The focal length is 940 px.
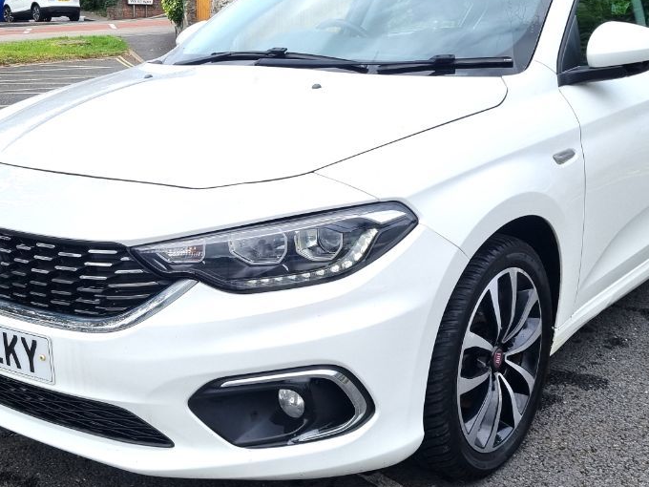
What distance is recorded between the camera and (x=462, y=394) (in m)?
2.77

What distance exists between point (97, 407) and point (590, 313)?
188 centimetres

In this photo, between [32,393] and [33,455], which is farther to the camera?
[33,455]

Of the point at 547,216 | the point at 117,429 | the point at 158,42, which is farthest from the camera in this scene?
the point at 158,42

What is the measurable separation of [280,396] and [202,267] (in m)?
0.39

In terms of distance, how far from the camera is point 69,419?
257 cm

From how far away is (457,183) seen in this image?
8.66ft

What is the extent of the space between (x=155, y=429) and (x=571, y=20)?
207 cm

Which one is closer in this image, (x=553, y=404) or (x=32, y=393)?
(x=32, y=393)

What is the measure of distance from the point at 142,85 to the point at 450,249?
1408 mm

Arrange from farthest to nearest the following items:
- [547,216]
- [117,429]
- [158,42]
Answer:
1. [158,42]
2. [547,216]
3. [117,429]

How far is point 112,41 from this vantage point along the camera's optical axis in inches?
935

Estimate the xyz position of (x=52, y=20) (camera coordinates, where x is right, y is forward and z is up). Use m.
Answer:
(-11.34, 39.46, 9.33)

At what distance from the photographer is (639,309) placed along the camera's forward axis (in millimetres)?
4509

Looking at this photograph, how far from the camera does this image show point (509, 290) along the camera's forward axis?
2.87 m

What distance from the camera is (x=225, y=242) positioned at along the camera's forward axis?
235 centimetres

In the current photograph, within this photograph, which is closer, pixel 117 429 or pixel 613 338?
pixel 117 429

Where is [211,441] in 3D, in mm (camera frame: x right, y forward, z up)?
(-286, 2412, -501)

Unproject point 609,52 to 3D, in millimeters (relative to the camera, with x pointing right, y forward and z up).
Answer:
(975, 3178, 655)

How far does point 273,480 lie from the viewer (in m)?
2.84

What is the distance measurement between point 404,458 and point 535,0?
1.77 m

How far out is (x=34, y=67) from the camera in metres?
18.7

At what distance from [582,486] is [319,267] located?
1.20 metres
